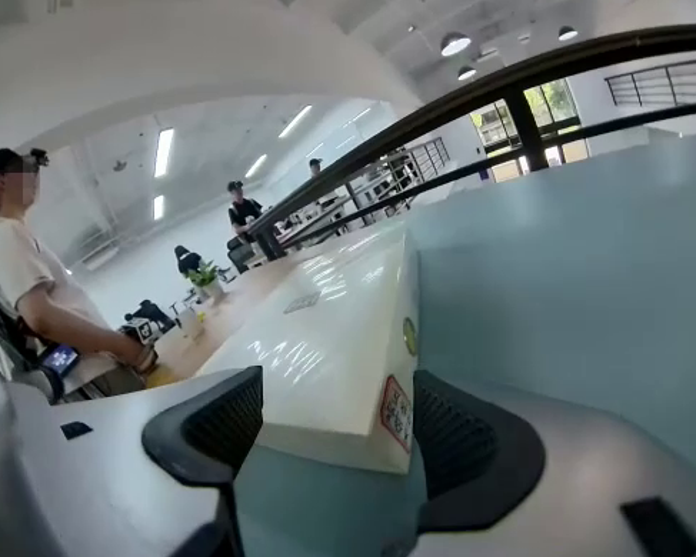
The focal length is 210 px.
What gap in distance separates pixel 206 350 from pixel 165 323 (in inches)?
159.95

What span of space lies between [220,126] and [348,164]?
14.987 feet

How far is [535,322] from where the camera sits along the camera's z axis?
13.8 cm

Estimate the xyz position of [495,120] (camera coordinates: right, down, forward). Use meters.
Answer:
(4.084, -4.216, 4.410)

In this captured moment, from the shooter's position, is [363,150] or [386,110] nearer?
[363,150]

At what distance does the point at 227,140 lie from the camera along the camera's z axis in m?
3.957

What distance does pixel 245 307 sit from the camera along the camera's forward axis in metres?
0.634

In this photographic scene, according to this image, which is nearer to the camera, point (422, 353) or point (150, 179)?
point (422, 353)

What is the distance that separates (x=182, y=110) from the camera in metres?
2.358

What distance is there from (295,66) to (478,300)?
280.1 cm

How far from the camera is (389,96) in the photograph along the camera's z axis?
11.898 ft

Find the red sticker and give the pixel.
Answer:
[398,412]

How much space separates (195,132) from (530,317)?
16.502 ft

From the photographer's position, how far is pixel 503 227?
27.4 cm

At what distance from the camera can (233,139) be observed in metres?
4.043

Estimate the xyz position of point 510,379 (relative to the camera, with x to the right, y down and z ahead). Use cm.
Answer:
(10.5, 6.6, 11.6)

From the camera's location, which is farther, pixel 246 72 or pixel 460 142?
pixel 460 142

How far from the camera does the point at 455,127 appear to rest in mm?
4927
